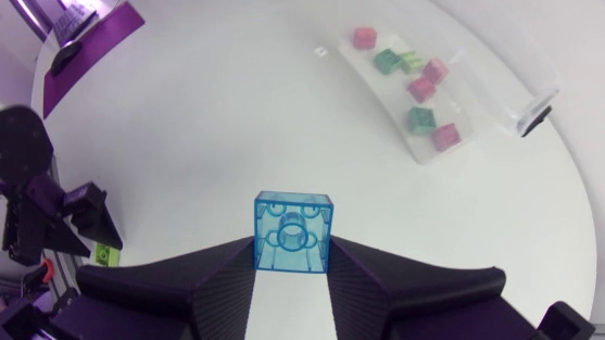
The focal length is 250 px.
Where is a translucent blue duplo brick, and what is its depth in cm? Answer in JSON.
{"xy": [294, 233], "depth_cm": 9.8}
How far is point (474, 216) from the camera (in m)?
0.269
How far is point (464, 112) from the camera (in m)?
0.185
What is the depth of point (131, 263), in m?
0.259
